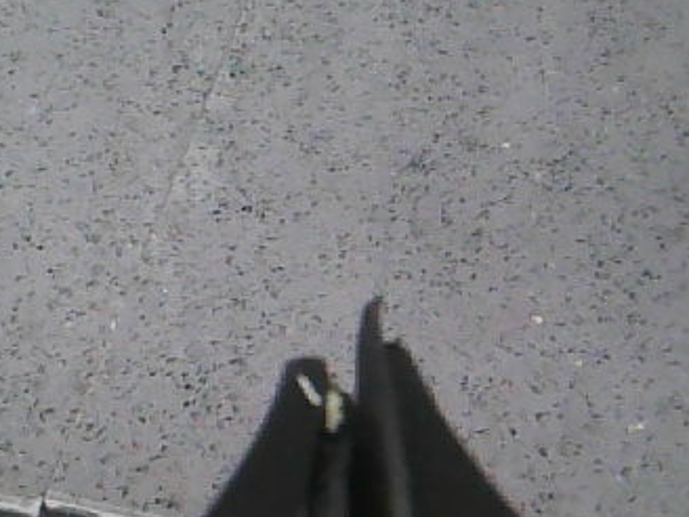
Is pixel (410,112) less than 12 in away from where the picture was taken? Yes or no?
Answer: No.
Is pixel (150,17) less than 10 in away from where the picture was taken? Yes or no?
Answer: No.
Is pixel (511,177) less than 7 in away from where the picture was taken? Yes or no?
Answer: No.
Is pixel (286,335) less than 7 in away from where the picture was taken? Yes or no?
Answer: No.
